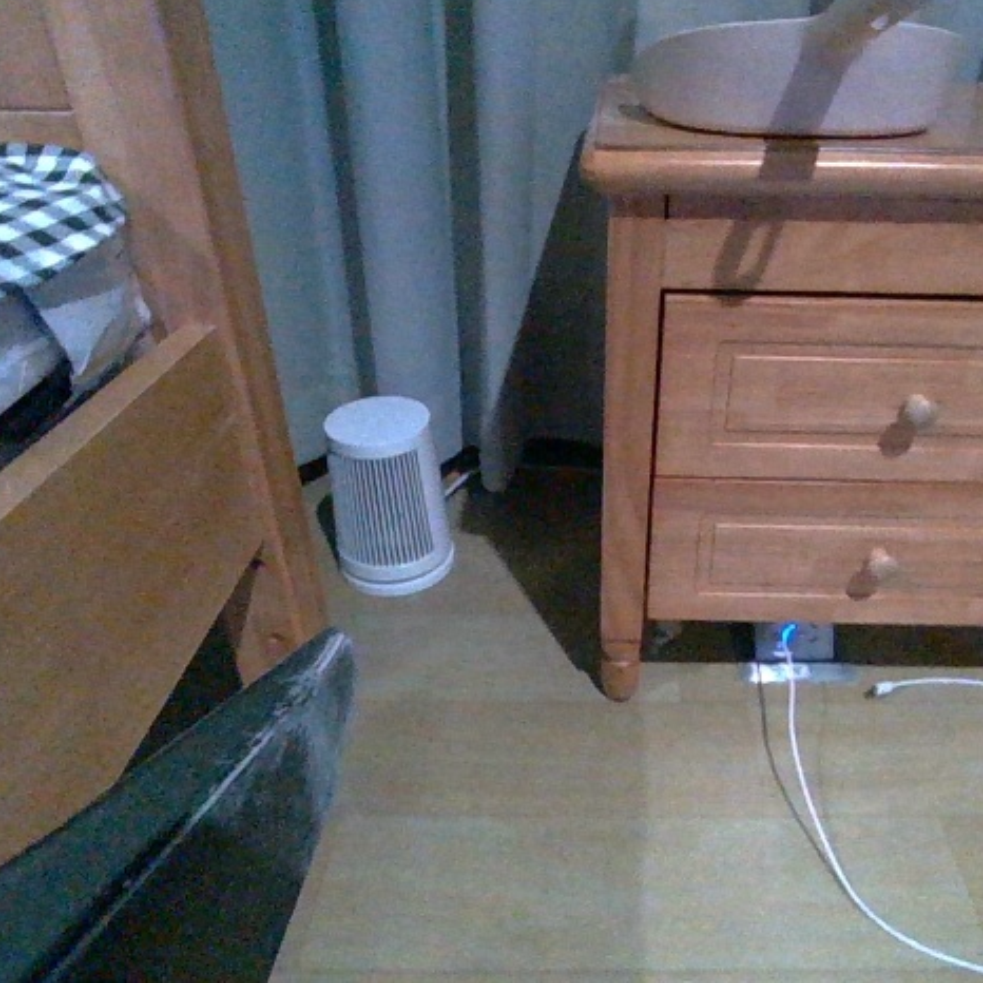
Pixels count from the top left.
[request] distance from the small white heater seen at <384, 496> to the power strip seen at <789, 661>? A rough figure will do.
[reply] I get 46 centimeters.
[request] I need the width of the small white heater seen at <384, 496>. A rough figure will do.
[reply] Approximately 12 centimeters.
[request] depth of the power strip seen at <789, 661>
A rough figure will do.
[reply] Roughly 82 centimeters.
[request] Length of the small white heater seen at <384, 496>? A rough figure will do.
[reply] Best guess, 23 centimeters.
